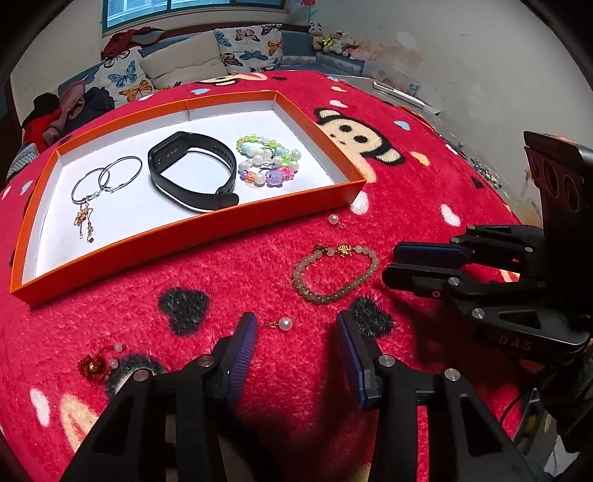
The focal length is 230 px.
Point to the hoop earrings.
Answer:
(108, 180)

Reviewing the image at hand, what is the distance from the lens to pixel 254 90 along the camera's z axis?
29.5 cm

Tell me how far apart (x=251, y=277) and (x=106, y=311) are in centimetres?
10.4

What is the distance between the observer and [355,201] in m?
0.196

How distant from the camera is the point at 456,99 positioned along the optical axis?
1.099m

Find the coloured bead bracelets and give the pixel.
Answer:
(269, 161)

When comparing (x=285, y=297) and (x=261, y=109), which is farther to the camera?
(x=261, y=109)

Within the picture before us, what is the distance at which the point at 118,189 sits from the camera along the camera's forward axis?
15.1 cm

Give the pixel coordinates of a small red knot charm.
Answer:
[97,365]

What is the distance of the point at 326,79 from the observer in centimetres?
39.3

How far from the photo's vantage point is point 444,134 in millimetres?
395

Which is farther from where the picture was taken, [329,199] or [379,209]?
[379,209]

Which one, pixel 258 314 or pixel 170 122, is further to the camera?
pixel 170 122

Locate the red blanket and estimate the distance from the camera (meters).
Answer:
(297, 370), 0.115 meters

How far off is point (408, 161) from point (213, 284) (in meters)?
0.269

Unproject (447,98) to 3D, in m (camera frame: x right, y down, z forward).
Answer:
(1.170, -1.247, 1.155)

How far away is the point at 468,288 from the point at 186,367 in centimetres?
13.9

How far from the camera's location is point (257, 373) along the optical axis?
0.362 ft

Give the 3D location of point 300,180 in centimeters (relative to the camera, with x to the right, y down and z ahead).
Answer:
(0.2, -6.8, 19.5)

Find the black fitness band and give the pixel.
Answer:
(193, 174)

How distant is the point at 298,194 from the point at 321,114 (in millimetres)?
209

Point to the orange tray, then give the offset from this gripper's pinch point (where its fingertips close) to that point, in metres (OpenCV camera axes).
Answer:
(111, 256), offset (-0.111, -0.036, -0.027)

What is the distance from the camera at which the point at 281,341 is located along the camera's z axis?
0.124 meters
